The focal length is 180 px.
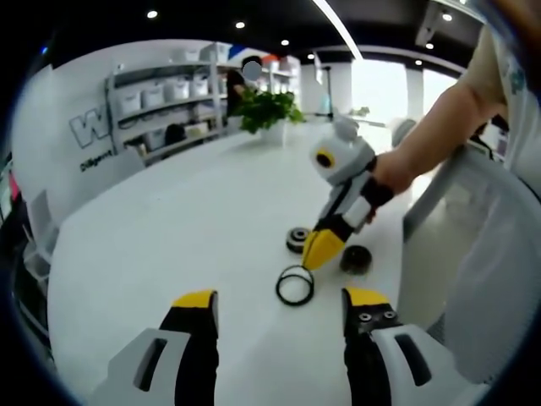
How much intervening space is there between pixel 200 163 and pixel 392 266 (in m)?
0.772

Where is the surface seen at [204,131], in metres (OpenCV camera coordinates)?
(-1.081, -1.147, 2.349)

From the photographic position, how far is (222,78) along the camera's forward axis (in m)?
2.222

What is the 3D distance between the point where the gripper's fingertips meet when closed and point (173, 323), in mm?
75

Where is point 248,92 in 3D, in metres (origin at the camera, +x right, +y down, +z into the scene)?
(-0.149, -0.598, 0.783)

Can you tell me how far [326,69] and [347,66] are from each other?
11.324 ft

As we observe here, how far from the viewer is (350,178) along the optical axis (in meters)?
0.222

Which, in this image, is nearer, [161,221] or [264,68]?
[161,221]

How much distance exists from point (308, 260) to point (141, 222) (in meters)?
0.414

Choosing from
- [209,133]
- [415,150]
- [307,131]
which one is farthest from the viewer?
[209,133]

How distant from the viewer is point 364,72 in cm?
348.4

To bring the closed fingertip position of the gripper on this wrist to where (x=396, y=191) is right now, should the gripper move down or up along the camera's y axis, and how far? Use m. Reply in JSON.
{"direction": "up", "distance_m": 0.084}

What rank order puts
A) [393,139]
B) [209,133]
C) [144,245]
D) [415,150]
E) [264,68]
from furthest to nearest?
[264,68]
[209,133]
[393,139]
[144,245]
[415,150]

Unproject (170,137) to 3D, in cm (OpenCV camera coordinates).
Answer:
(-132.6, -88.8, 183.3)

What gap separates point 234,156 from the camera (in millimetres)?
760

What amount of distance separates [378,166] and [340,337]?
21.0cm

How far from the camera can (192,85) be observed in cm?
174.1

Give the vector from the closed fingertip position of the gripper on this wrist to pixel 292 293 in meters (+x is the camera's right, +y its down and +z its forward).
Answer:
(0.016, 0.044, 0.085)

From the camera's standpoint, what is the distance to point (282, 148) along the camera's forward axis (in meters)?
0.791

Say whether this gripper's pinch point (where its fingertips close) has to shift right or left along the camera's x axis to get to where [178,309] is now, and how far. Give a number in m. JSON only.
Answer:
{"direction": "left", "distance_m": 0.057}

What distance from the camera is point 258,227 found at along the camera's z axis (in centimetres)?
31.8

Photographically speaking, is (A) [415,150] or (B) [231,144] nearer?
(A) [415,150]

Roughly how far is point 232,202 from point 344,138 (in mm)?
280

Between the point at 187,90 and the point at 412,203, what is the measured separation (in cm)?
250.6

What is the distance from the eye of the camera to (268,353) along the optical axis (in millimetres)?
138

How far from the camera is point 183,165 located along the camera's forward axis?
75.4cm

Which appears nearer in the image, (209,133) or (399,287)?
(399,287)
